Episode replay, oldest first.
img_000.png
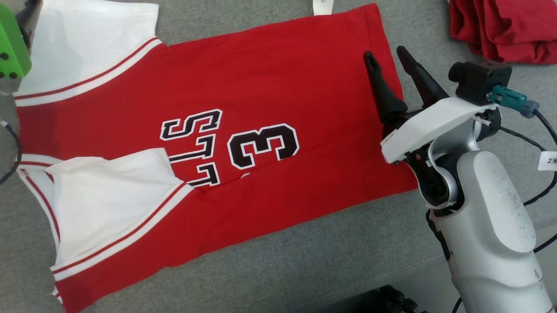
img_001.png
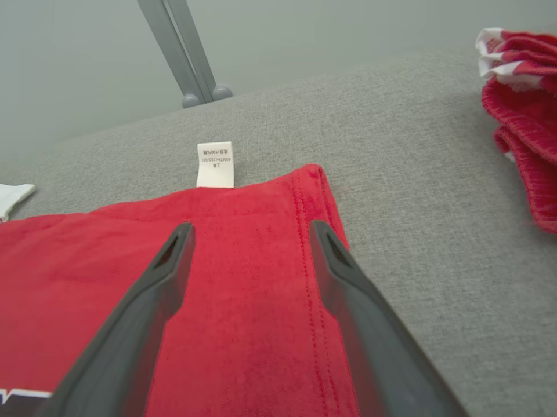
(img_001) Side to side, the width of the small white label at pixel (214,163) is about 25 mm.
